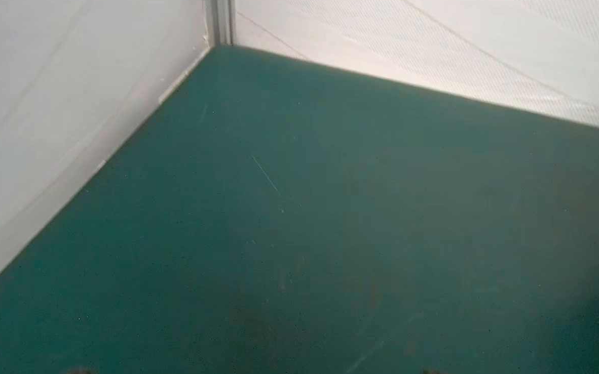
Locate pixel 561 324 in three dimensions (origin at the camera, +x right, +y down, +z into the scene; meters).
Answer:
(0.167, 0.084, 0.243)

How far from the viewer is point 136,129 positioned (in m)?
0.33

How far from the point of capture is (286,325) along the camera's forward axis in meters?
0.22

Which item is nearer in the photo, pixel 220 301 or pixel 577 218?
pixel 220 301

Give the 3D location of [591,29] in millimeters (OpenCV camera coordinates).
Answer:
(272, -139, 368)

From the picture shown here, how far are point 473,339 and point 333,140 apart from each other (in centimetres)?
19.1

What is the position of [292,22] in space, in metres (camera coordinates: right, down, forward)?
(-0.011, -0.185, 0.418)

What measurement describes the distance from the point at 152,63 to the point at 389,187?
0.29 metres

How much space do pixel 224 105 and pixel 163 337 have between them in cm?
23.9

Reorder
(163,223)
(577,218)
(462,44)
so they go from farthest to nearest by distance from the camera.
(462,44), (577,218), (163,223)

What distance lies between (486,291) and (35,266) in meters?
0.32

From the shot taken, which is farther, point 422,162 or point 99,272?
point 422,162

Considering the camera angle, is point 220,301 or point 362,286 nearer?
point 220,301

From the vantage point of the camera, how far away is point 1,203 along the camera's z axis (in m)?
0.25

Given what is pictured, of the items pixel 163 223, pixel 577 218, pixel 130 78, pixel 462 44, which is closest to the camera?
pixel 163 223

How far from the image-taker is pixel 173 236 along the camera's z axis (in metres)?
0.25

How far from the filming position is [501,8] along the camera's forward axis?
14.63 inches

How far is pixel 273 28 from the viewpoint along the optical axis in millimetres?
427

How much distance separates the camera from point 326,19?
0.41 metres

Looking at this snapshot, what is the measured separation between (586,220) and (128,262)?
1.185ft

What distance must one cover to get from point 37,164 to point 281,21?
0.30m

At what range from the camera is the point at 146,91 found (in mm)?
377

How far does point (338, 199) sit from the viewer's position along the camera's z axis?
29.3 cm
